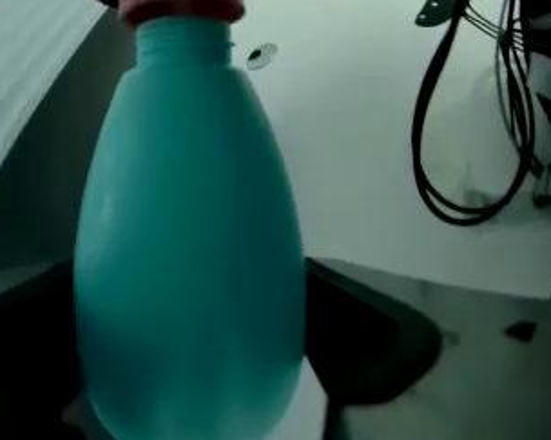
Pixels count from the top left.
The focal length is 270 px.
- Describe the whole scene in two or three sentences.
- A teal bottle with a reddish-pink collar fills much of the left half of the view, with dark gripper fingers on either side of it. Behind it is a pale surface with a looped black cable on the right and a small oval white thing with a dark spot near the bottle's neck. The lighting is dim with a greenish tint.
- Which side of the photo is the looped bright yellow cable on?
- The right side, but the cable is black, not yellow.
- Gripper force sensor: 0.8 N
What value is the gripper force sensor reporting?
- 0.8 N
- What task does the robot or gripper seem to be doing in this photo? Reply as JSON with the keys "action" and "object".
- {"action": "grasping", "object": "teal bottle"}
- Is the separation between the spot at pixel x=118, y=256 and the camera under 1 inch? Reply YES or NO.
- NO.
